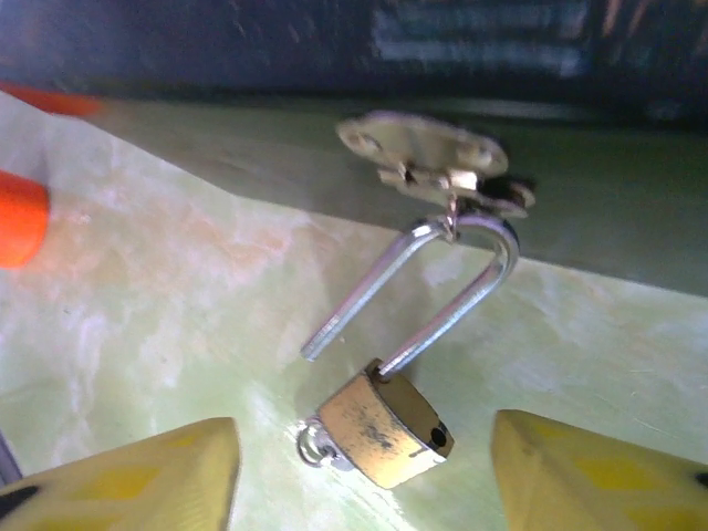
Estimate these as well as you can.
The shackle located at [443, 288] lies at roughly 0.131 m from the camera.
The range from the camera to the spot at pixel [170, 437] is 0.081 m.
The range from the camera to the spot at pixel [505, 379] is 0.118 m.
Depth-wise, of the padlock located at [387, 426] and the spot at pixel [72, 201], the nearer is the padlock located at [387, 426].
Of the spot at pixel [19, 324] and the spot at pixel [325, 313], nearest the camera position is the spot at pixel [325, 313].
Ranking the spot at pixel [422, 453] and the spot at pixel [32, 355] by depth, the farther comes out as the spot at pixel [32, 355].
